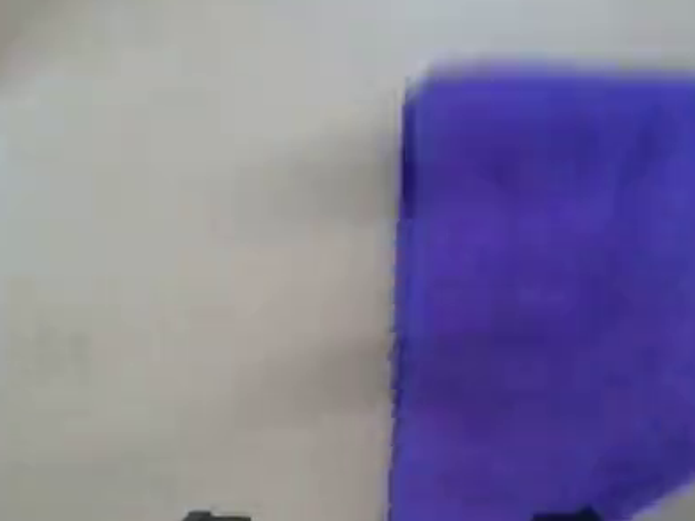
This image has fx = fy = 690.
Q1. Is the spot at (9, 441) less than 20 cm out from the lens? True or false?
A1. False

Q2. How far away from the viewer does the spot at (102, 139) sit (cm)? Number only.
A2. 29.1

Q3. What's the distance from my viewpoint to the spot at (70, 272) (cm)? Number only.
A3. 31.2

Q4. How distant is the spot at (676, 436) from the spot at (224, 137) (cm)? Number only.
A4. 22.1

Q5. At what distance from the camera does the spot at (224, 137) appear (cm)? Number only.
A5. 27.9

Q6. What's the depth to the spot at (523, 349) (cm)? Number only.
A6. 27.4

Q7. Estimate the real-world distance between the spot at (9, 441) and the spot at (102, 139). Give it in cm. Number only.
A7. 16.0

